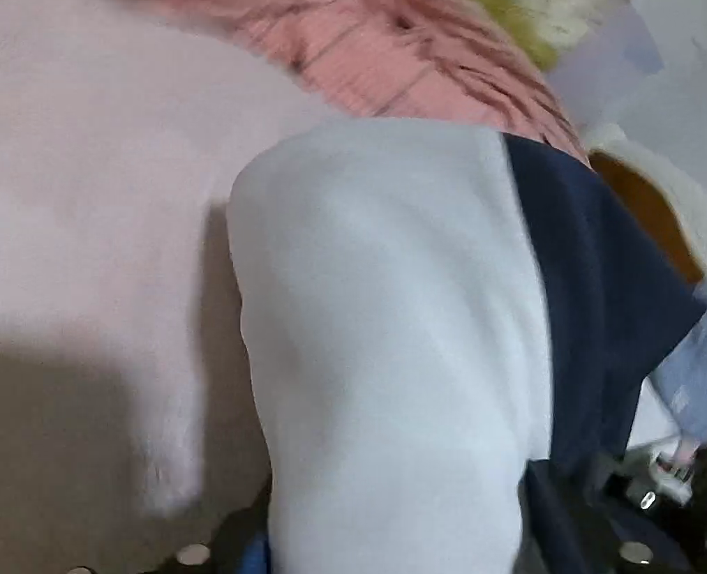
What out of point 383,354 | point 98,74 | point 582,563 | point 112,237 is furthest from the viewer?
point 98,74

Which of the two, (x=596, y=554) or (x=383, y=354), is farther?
(x=383, y=354)

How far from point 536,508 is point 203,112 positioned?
315 mm

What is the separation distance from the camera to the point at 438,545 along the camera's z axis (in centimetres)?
7.9

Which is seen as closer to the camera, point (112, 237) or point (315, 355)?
point (315, 355)

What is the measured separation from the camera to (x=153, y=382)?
13.4 centimetres

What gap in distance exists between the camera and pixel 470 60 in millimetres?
697

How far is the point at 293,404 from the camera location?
0.349ft

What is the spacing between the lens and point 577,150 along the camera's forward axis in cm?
84.8

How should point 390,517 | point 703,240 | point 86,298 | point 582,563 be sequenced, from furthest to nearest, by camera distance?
1. point 703,240
2. point 86,298
3. point 390,517
4. point 582,563

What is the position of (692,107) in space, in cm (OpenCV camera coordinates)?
(121.5, -75.6, 113.6)

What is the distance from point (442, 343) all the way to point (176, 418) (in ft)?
0.299

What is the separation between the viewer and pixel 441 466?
0.090 metres

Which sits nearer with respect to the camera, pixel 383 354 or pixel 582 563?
pixel 582 563

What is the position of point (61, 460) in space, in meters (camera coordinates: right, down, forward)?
(-0.086, 0.044, 0.094)

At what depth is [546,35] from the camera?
1005 millimetres

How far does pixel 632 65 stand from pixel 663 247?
731 mm

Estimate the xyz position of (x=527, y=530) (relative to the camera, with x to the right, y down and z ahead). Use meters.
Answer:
(0.041, 0.058, 0.085)

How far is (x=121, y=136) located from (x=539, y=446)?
25.0 cm

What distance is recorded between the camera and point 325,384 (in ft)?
0.340

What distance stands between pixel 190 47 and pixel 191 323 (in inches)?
12.96

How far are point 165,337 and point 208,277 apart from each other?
0.148ft

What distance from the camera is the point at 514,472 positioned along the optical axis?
0.312ft
